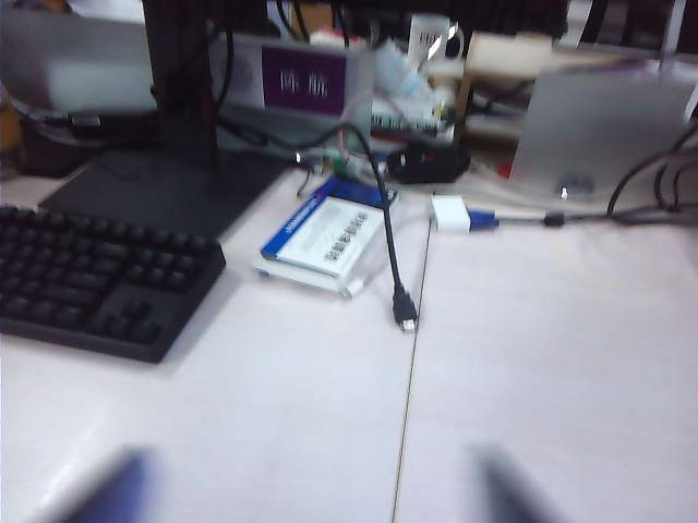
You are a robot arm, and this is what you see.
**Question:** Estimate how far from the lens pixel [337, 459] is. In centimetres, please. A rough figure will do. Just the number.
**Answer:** 35

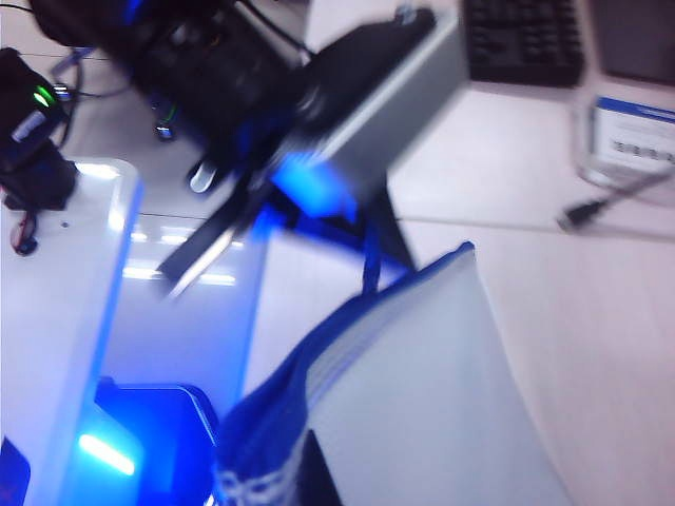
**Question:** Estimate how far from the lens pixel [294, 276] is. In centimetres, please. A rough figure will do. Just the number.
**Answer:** 44

